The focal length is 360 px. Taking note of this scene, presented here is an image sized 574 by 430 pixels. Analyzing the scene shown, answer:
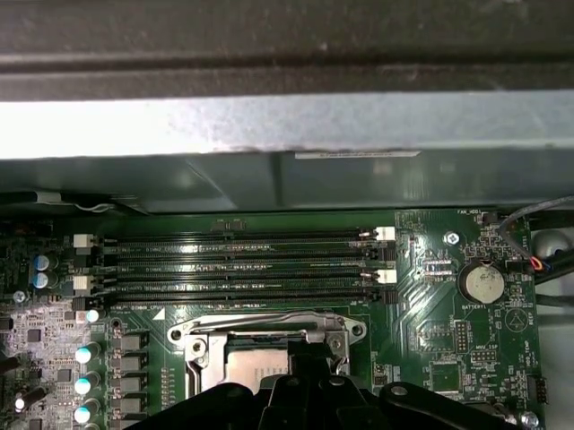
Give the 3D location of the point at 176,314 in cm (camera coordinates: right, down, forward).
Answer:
(-5.8, 5.0, 18.5)

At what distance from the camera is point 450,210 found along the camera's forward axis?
189 mm

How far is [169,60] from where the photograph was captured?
0.040 meters

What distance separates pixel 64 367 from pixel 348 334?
0.488 feet

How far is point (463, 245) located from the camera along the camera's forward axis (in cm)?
18.9

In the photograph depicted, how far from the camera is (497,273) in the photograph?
0.595ft

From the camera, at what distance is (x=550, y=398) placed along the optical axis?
196mm

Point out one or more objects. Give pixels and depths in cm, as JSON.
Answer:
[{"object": "round coin battery", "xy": [484, 282], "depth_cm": 18.1}]

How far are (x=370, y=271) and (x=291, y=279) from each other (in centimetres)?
4.1

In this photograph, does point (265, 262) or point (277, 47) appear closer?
point (277, 47)

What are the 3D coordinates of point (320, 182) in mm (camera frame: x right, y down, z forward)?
(11, -12, 116)

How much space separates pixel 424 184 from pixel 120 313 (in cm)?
16.1

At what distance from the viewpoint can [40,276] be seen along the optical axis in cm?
17.8

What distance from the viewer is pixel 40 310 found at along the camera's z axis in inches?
7.28

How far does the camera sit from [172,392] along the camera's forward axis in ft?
0.596

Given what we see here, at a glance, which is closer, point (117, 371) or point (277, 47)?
point (277, 47)

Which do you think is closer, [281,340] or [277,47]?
[277,47]
